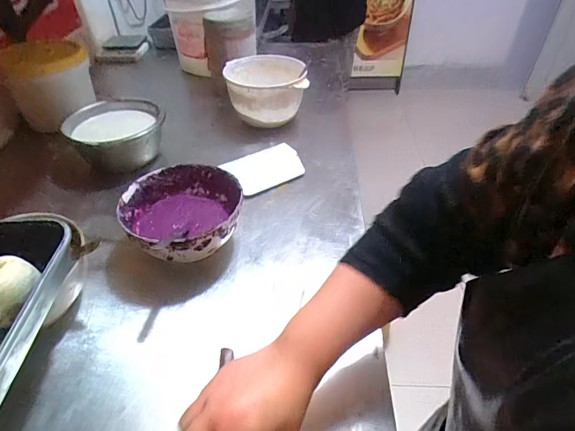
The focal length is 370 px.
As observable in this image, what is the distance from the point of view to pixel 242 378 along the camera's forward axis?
0.32 m

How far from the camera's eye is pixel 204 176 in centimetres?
62.1

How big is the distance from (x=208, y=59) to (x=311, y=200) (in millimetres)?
668

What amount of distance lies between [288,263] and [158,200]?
243 mm

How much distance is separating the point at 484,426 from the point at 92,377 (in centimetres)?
41.4

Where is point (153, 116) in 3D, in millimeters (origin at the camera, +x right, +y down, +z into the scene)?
(-296, -220, 821)

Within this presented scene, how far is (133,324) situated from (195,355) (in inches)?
3.93

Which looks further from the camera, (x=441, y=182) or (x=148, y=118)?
(x=148, y=118)

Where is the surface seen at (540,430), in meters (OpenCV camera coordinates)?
(0.131, 0.112, 0.193)

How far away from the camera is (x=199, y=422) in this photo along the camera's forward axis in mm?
300

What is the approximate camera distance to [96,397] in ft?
1.39

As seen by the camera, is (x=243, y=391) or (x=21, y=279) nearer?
(x=243, y=391)

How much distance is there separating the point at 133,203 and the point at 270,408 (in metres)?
0.40

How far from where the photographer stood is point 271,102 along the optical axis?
845 millimetres

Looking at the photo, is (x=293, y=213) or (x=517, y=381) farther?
(x=293, y=213)

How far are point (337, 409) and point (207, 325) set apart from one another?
197 mm

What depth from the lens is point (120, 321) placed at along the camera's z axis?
0.49 metres

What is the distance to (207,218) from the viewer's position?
1.958 feet

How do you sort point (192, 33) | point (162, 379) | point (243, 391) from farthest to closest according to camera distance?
point (192, 33) → point (162, 379) → point (243, 391)

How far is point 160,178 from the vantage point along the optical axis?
2.014ft

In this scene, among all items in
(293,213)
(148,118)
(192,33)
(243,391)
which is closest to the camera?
(243,391)

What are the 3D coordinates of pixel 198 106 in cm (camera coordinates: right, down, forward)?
(-26.9, -32.9, 112.0)

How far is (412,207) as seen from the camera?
0.34 meters
